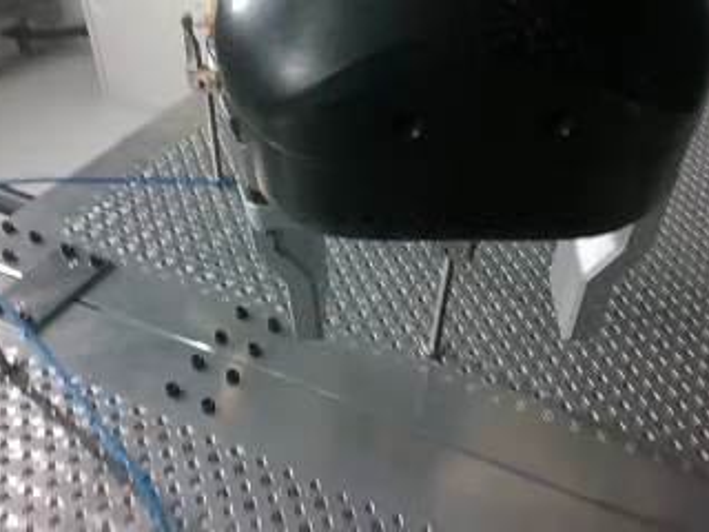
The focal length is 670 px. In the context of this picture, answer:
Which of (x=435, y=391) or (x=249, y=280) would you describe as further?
(x=249, y=280)

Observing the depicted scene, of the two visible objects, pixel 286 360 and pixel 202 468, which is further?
pixel 286 360

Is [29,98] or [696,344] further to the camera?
[29,98]

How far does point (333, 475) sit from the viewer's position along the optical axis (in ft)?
1.483

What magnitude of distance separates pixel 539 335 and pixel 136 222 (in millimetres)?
383

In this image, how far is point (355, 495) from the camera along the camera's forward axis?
0.442 m

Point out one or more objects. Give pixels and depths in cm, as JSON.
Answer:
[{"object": "post", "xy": [444, 300], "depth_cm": 50.1}]

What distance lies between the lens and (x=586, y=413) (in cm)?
49.8

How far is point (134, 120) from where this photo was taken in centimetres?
206.8

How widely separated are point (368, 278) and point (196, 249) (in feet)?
0.524

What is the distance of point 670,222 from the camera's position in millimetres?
681

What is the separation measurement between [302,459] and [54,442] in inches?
6.59

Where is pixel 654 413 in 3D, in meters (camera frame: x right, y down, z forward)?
(0.228, 0.112, 0.500)

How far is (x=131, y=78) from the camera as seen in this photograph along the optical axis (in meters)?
2.037

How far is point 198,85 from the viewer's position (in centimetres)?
62.0

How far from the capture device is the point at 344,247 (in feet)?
2.068

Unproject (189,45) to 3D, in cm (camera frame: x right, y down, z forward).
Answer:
(-14.4, -19.3, 60.6)

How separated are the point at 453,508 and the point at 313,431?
4.36 inches
